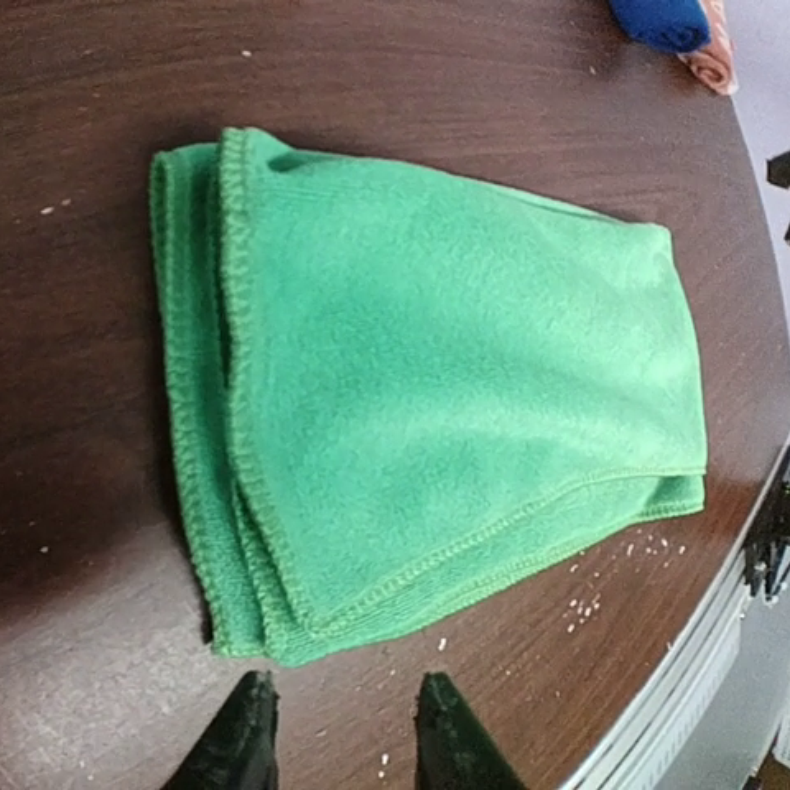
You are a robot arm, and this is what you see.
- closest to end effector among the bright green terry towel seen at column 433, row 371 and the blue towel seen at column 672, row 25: the bright green terry towel
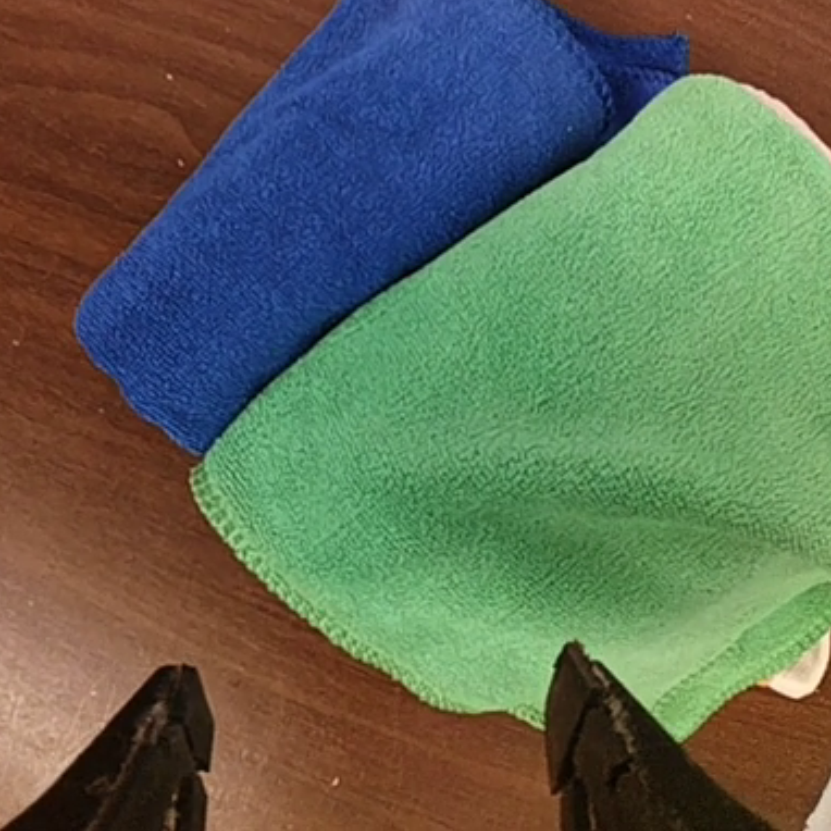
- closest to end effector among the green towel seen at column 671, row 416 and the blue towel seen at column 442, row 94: the green towel
